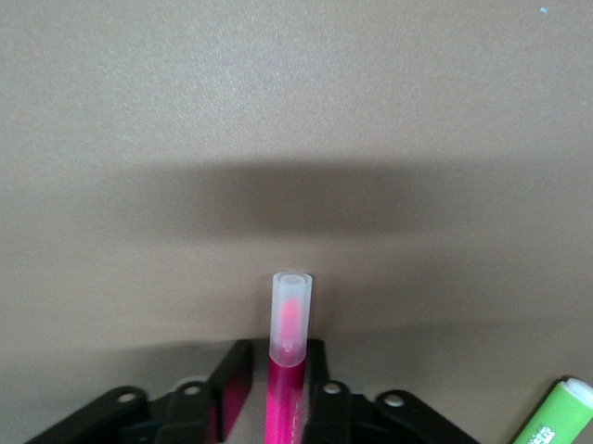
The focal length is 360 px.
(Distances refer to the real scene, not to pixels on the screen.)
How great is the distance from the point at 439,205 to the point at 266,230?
69 mm

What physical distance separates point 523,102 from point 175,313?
15.9 cm

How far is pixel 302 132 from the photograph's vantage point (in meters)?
0.133

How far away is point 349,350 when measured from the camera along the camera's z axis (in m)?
0.155

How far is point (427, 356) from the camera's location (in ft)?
0.515

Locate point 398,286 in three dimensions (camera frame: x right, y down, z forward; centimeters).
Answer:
(4.2, 2.7, 14.9)

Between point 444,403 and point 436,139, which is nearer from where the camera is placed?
point 436,139

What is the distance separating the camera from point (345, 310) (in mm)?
150

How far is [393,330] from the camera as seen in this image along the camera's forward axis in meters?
0.153

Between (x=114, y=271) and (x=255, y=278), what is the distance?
0.056 m

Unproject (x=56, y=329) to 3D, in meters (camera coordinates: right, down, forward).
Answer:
(-0.100, 0.045, 0.148)

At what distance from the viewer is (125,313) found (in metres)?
0.148

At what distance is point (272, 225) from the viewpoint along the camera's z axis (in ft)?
0.462

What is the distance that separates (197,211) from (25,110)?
0.226 feet

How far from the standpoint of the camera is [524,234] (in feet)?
0.476

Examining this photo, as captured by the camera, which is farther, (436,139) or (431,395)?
(431,395)

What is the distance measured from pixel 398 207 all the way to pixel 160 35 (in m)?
0.106

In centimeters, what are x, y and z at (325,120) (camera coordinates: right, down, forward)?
(1.1, -3.7, 13.2)

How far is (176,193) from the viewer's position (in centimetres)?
13.6

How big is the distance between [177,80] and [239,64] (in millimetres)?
23

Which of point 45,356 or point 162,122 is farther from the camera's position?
point 45,356
